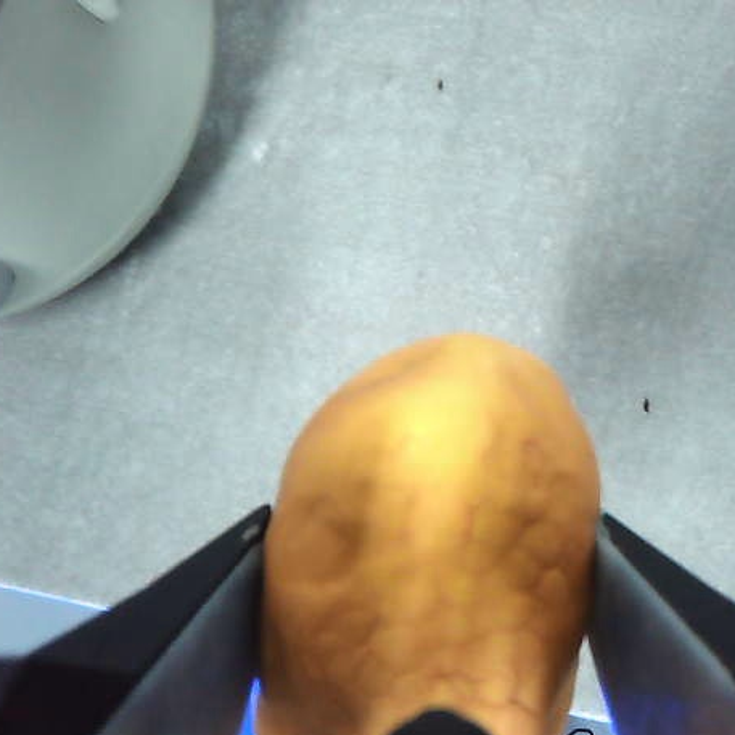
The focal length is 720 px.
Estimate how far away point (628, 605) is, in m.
0.103
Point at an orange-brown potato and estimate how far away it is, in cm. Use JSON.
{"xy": [431, 534], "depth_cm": 9.2}
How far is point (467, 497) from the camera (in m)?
0.093
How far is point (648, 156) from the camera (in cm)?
30.7
